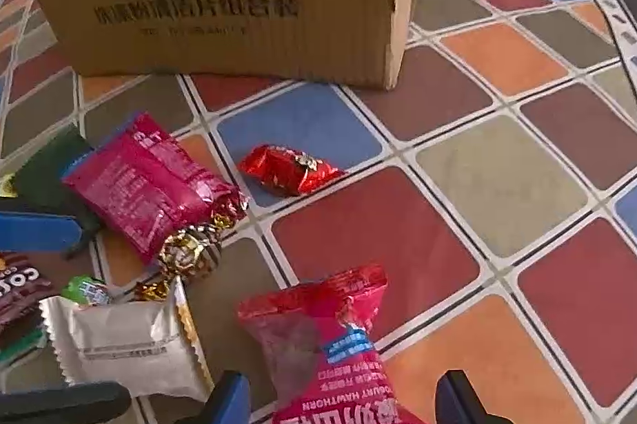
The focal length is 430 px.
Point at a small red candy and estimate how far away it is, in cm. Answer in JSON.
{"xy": [292, 170], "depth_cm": 17.7}
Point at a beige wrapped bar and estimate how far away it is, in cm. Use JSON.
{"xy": [123, 342], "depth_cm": 12.5}
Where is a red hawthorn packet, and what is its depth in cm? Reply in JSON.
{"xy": [337, 376], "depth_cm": 12.1}
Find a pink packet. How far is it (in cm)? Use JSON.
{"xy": [151, 194], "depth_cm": 16.9}
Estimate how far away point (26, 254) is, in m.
0.181
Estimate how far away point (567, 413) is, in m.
0.139
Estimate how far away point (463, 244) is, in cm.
17.4
